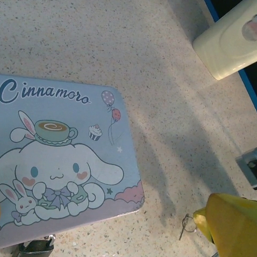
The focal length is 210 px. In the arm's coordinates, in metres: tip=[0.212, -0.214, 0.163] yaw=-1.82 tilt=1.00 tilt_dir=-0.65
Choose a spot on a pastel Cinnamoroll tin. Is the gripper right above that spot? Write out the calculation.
Pastel Cinnamoroll tin: at (34, 128)
Where the gripper would land: (48, 210)
Error right in the picture: about -0.019 m
Error up in the picture: about 0.061 m
Picture right, in the arm's axes = (cos(yaw), sin(yaw)) = (cos(-1.82), sin(-1.82)) = (-0.247, -0.969)
Picture up, in the arm's axes = (-sin(yaw), cos(yaw)) = (0.969, -0.247)
Move = error right * picture right + error up * picture up = -0.019 * (-0.247, -0.969) + 0.061 * (0.969, -0.247) = (0.064, 0.003) m
Goal = tip + move = (0.212, -0.214) + (0.064, 0.003) = (0.276, -0.211) m
Distance to move = sqrt(0.064^2 + 0.003^2) = 0.064 m
Lined up (within 0.02 m)? 0.064 >= 0.02, so no
